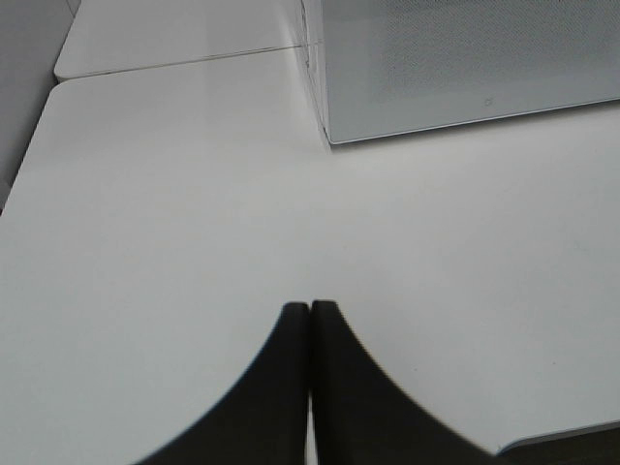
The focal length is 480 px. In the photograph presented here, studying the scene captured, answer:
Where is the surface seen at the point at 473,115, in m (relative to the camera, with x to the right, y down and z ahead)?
(0.182, -0.106, 0.531)

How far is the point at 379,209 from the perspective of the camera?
0.481 m

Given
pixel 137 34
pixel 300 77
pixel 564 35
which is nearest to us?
pixel 564 35

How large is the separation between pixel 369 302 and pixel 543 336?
13.7 centimetres

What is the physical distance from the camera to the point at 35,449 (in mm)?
355

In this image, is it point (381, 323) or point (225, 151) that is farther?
point (225, 151)

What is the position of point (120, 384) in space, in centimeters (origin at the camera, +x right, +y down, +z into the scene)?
(-14.9, 13.7, 38.4)

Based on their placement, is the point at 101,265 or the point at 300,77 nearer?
the point at 101,265

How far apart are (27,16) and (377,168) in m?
0.544

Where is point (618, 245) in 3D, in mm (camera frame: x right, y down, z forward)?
(273, 30, 425)

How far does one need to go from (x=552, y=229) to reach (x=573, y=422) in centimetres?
17.5

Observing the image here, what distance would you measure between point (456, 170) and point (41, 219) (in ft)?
1.466

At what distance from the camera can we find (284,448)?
0.061m

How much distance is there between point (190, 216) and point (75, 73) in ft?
1.239

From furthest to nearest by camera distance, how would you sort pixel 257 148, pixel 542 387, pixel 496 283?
pixel 257 148 → pixel 496 283 → pixel 542 387

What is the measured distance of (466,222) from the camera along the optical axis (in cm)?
45.9

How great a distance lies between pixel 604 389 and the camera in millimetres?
347

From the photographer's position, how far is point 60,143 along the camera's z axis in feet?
1.985

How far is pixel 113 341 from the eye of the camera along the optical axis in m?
0.410

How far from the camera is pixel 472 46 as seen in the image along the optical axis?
468mm

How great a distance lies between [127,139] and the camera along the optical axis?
599 mm

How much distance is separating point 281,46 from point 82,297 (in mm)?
454

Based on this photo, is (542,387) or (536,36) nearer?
(542,387)
